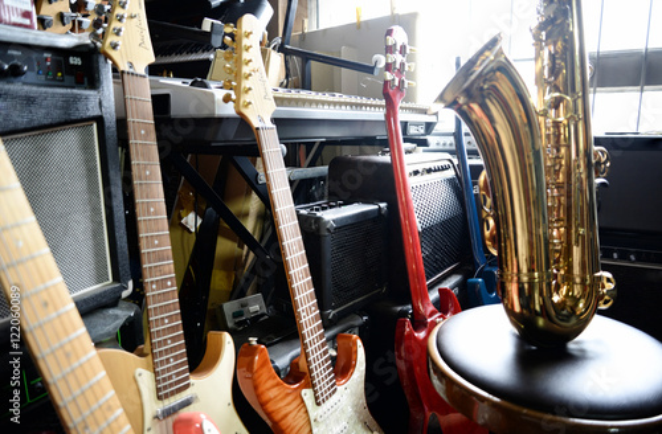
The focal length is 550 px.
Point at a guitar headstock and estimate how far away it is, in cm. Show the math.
Location: (249, 73)
Endpoints: (241, 17), (256, 127)
Apparent size = √((256 − 241)² + (127 − 17)²) = 111 px
Real size ≈ 19.0 cm
Distance from the camera = focal length × real size ÷ apparent size = 550 × 19.0 ÷ 111 = 94.1 cm
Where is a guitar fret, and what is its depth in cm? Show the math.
Location: (49, 318)
Endpoints: (25, 330), (74, 304)
Apparent size = √((74 − 25)² + (330 − 304)²) = 55 px
Real size ≈ 5.7 cm
Distance from the camera = focal length × real size ÷ apparent size = 550 × 5.7 ÷ 55 = 57.0 cm
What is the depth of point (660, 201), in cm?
134.1
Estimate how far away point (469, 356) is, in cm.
70.3
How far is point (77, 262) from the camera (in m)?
0.787
